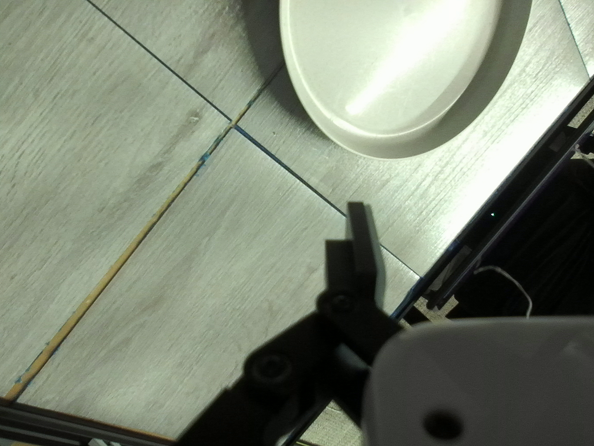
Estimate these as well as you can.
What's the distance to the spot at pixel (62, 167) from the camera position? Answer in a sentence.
Relative to the camera, the spot at pixel (62, 167) sits at a depth of 323 mm.
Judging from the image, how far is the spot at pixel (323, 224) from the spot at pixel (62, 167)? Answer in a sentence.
The 3D distance between the spot at pixel (323, 224) and the spot at pixel (62, 167) comes to 230 mm.
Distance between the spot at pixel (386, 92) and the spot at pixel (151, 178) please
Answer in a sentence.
Between the spot at pixel (386, 92) and the spot at pixel (151, 178), the distance is 218 mm.
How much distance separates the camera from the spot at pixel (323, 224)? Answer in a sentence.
The spot at pixel (323, 224) lies at roughly 441 mm from the camera.
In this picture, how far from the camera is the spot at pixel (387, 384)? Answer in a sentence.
Measured from the camera, the spot at pixel (387, 384) is 72 mm away.
